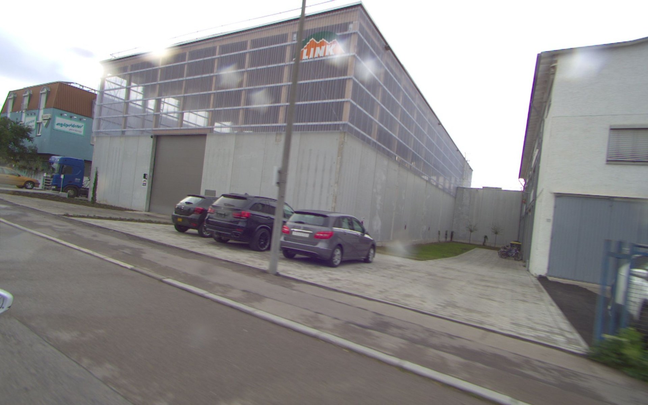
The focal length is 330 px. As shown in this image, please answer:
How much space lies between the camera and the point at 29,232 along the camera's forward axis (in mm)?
8679

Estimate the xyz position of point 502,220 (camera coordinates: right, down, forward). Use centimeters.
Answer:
(2537, 117, 4788)

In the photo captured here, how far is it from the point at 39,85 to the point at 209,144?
31.3 meters

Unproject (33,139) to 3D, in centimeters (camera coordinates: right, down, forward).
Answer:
(-3331, -787, 3804)

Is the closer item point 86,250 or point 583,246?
point 86,250

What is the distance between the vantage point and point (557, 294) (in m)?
10.3

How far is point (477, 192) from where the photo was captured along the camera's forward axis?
49584 mm

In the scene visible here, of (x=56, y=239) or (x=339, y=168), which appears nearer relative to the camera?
(x=56, y=239)

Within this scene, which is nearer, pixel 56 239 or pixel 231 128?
pixel 56 239

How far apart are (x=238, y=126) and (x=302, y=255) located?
49.3ft

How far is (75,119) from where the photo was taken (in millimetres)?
37436

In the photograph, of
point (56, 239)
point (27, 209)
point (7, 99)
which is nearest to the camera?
point (56, 239)

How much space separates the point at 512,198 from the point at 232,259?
48.8 metres

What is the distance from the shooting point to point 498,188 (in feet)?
169

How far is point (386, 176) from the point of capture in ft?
79.0

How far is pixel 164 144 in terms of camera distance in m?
26.4

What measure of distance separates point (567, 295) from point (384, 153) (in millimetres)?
14533

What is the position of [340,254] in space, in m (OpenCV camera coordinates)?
(0.42, 1.20, 9.56)

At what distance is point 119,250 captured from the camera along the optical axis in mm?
7673

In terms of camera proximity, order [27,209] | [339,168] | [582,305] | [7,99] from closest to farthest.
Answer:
[582,305] < [27,209] < [339,168] < [7,99]

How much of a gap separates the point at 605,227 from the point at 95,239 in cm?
1793

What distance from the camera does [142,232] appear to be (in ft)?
35.5

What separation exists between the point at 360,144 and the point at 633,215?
1268 cm
